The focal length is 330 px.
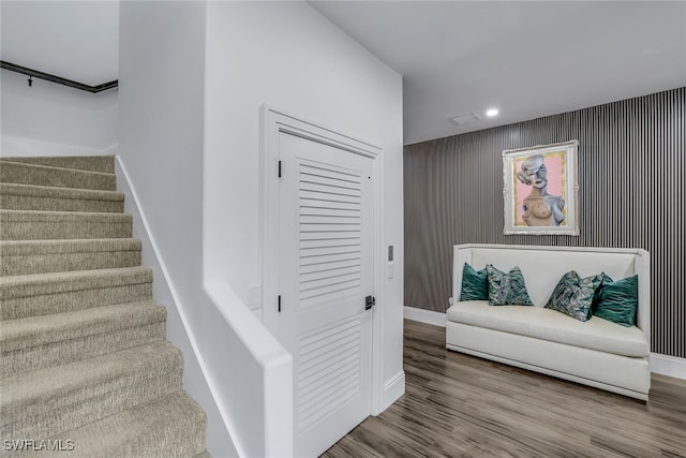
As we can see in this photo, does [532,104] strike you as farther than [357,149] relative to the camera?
Yes

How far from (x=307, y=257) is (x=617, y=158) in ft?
11.2

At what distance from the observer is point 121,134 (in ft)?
7.41

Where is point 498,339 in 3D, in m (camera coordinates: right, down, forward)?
(1.55, 1.10, 3.24)

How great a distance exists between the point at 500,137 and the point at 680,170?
1667 millimetres

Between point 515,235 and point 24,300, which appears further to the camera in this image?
point 515,235

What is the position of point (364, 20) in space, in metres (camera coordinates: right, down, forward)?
(0.14, -1.28, 2.00)

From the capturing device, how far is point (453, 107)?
343 centimetres

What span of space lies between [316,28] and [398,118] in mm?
983

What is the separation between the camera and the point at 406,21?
2.01 metres

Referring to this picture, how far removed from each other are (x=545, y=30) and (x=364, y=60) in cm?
116

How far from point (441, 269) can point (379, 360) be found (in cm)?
245

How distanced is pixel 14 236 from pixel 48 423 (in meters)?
1.05

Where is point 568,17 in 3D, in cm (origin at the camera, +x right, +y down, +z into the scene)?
(136, -127, 196)

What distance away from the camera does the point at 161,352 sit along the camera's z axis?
1.49m

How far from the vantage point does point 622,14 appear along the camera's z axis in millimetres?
1925

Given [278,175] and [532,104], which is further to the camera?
[532,104]

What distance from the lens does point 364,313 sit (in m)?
2.31

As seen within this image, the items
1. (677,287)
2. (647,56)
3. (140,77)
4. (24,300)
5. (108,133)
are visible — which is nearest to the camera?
(24,300)

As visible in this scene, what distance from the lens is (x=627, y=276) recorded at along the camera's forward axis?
10.0 ft

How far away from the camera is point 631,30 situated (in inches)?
81.4

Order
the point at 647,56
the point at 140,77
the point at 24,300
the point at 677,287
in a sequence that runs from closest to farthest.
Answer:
the point at 24,300 → the point at 140,77 → the point at 647,56 → the point at 677,287

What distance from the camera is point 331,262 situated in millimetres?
2051
